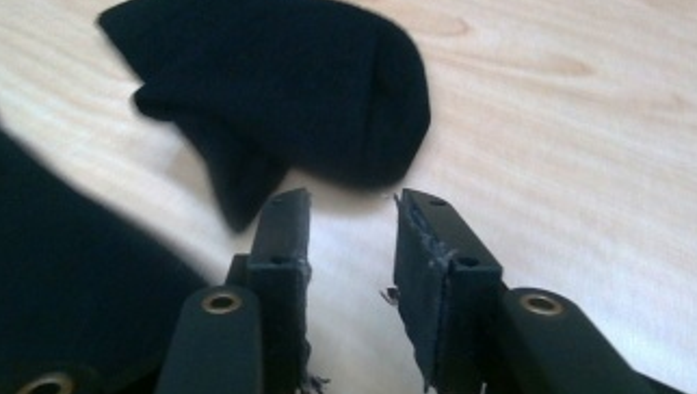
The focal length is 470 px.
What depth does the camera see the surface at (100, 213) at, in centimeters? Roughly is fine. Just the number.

16

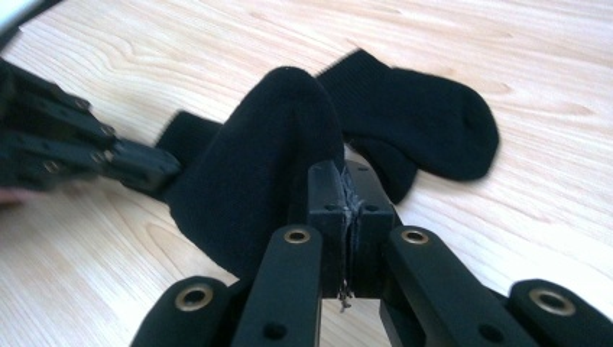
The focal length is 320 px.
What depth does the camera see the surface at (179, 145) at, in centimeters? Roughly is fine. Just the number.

23

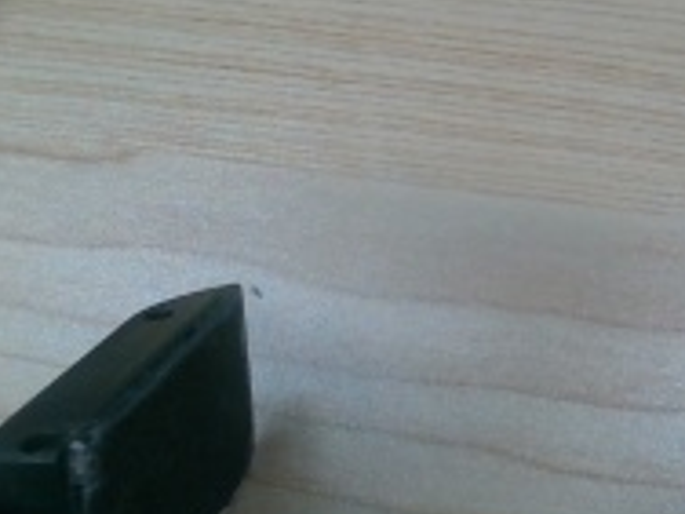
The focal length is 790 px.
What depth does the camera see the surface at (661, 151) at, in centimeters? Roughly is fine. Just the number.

12

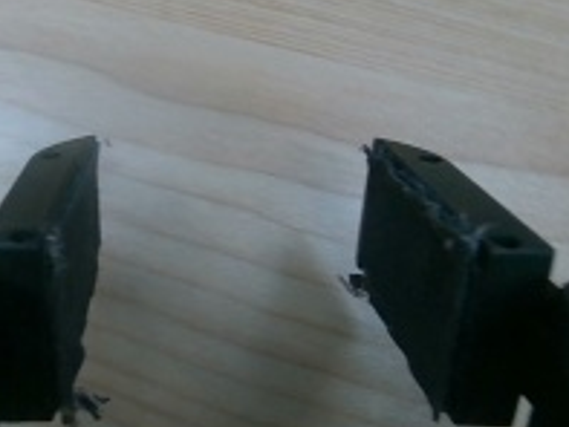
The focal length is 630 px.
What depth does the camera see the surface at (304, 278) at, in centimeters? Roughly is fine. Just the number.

12

